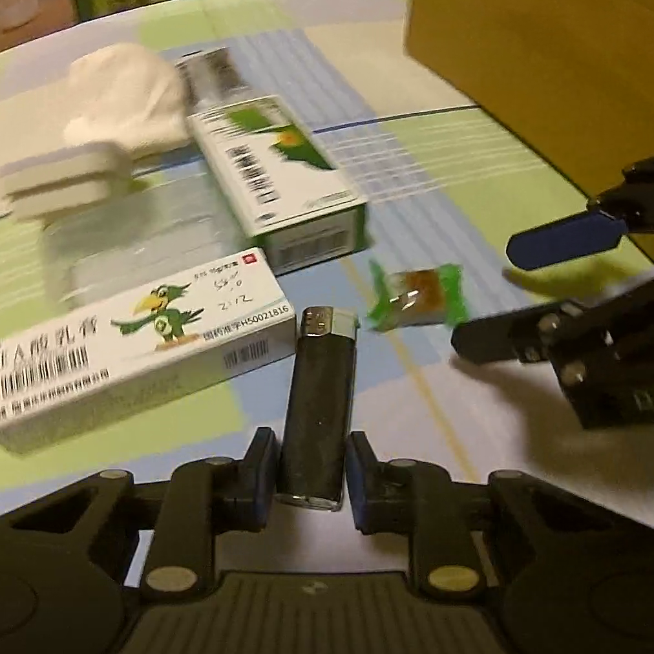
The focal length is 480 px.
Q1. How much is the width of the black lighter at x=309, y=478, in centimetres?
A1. Probably around 2.1 centimetres.

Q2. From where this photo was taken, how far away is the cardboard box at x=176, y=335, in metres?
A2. 0.168 metres, roughly.

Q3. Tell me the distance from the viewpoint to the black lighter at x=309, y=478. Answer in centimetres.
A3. About 14.8 centimetres.

